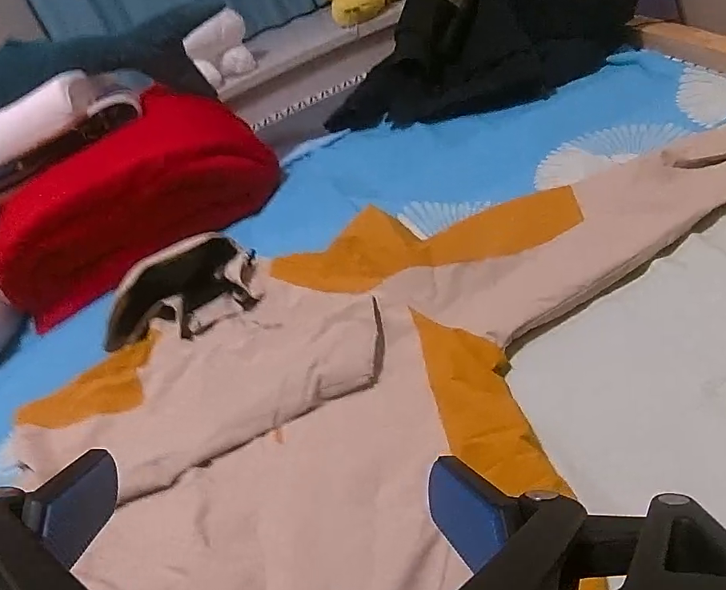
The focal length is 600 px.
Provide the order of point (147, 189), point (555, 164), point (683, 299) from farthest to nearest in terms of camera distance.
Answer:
1. point (147, 189)
2. point (555, 164)
3. point (683, 299)

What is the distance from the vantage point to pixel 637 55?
1.061 m

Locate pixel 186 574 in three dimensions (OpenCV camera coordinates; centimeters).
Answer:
(-15.6, 25.7, 49.2)

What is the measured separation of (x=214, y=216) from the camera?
111.5 cm

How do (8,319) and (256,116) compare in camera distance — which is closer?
(8,319)

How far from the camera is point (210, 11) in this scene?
42.16 inches

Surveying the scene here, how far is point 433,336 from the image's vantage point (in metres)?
0.651

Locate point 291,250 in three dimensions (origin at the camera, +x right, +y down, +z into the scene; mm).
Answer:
(-115, -73, 967)

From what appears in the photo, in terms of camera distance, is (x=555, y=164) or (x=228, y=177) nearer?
(x=555, y=164)

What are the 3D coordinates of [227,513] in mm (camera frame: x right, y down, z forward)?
(-128, 213, 546)

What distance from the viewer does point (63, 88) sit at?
101.6 centimetres

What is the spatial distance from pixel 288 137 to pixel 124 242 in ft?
1.732

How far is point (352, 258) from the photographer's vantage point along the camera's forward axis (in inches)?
31.06

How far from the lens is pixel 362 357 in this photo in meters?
0.663

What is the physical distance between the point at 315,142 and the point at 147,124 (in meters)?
0.373

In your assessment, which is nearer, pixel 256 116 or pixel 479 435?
pixel 479 435

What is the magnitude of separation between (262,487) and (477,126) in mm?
793

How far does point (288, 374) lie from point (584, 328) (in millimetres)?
328

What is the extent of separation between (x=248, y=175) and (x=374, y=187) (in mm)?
249

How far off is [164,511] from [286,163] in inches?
33.64

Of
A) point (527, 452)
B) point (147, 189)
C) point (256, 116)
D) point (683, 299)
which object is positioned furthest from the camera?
point (256, 116)

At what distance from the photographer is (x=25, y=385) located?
0.951m

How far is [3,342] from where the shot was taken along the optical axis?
106.3cm
